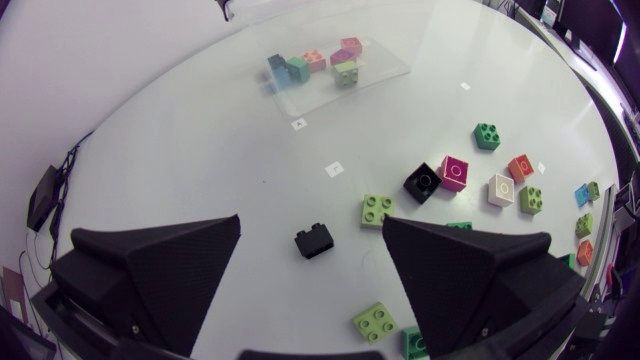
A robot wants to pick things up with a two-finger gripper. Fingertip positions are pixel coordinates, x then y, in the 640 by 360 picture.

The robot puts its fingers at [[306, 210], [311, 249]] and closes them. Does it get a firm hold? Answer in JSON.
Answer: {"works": false, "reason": "finger_hits_object"}

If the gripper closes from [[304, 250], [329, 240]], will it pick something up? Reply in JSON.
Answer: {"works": false, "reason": "too_narrow"}

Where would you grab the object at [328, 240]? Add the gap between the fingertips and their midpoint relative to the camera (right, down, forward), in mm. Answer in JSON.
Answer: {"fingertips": [[305, 223], [326, 262]], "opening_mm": 47, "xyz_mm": [5, 80, 219]}

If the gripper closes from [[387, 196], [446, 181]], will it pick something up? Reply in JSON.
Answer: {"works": false, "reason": "blocked"}

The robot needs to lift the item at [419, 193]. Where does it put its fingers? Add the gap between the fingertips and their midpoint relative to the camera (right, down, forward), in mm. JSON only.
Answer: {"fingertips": [[413, 155], [428, 221]], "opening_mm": 82, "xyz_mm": [124, 27, 233]}

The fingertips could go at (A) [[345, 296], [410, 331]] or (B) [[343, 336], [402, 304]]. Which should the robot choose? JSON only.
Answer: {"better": "B", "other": "blocked"}

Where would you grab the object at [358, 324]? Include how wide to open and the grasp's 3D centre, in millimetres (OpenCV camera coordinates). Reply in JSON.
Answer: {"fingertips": [[350, 336], [397, 306]], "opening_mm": 54, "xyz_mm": [61, 152, 172]}

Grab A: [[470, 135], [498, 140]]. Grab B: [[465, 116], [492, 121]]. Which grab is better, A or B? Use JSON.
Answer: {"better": "A", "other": "misses"}

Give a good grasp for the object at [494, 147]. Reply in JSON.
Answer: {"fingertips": [[461, 123], [507, 154]]}

